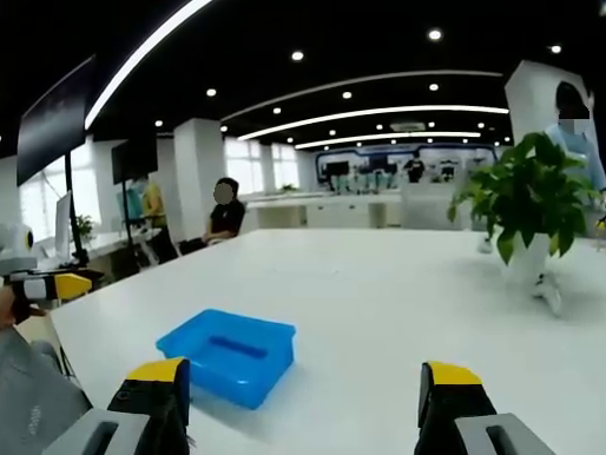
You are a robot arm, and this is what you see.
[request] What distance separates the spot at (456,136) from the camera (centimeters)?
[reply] 433 centimeters
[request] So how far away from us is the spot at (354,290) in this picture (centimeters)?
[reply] 53 centimeters
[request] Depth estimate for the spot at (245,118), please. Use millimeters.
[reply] 4868 millimeters
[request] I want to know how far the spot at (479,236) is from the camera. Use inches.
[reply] 33 inches
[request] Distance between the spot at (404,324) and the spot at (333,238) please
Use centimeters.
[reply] 68 centimeters
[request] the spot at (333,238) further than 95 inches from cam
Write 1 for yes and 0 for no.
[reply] 0
